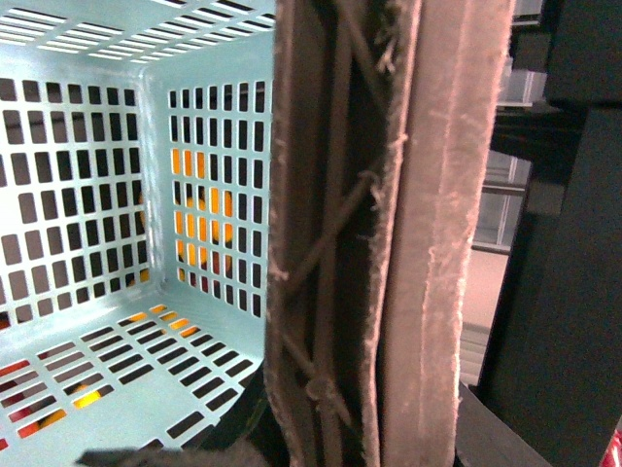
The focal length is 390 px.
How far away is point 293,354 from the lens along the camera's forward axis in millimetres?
72

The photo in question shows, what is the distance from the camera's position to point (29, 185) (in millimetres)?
270

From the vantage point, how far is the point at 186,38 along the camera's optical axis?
23.9 cm

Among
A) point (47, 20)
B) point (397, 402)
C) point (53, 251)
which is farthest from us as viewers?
point (53, 251)

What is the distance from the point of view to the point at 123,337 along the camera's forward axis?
0.314m

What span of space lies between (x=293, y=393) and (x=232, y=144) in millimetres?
244

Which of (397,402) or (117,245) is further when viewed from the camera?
(117,245)

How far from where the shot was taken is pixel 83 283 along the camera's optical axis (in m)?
0.319

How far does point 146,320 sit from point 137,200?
0.105m

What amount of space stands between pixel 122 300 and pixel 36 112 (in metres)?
0.166

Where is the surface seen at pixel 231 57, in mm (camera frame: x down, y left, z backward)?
(-126, 55, -270)

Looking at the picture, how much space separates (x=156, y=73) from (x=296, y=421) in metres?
0.312

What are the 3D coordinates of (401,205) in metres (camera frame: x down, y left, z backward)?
(-0.006, -0.017, -0.071)

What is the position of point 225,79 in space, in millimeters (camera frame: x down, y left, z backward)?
(-116, 62, -281)

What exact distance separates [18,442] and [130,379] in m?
0.068

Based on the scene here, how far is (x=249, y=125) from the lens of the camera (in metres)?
0.277

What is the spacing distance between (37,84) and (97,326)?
0.620ft

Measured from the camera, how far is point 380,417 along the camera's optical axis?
0.238 ft

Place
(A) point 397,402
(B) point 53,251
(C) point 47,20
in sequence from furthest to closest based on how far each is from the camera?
(B) point 53,251, (C) point 47,20, (A) point 397,402

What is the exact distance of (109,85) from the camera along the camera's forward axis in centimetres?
29.9

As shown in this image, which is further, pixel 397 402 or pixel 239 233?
pixel 239 233

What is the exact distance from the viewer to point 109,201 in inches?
12.67
